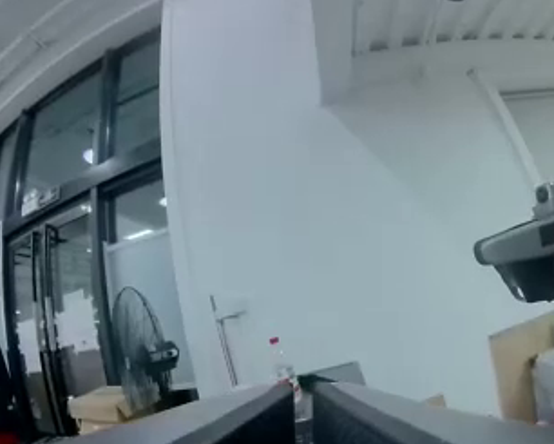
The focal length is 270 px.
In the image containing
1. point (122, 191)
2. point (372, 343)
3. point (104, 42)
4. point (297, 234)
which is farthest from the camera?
point (104, 42)

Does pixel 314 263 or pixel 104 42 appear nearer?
pixel 314 263

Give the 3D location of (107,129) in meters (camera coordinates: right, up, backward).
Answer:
(-1.834, 1.018, -2.726)

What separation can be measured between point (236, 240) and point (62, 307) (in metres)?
2.028

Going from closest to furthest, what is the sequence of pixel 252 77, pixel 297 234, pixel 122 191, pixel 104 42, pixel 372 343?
pixel 372 343
pixel 297 234
pixel 252 77
pixel 122 191
pixel 104 42

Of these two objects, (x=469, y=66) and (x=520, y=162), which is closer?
(x=520, y=162)

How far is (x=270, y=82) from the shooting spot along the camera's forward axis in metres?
1.893

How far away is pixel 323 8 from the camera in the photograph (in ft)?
3.705

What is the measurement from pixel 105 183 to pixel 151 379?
1.851 m

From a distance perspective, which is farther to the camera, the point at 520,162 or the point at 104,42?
the point at 104,42

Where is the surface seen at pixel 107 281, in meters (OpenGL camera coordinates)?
(-1.476, -0.488, -2.172)

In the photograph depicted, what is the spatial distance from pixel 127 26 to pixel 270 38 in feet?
6.966

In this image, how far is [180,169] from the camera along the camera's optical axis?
1.862 meters

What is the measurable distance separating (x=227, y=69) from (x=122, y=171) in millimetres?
1239

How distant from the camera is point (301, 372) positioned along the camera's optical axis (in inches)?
53.52

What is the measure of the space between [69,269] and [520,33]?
4.464 meters

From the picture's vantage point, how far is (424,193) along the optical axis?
1470mm

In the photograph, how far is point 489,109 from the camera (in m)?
1.526

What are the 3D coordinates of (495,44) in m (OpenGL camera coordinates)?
(1.649, 1.456, -1.577)

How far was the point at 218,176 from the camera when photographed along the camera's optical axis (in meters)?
1.776

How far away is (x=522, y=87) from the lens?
5.522 ft

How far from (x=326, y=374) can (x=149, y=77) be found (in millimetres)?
3397

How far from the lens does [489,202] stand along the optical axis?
4.494 feet
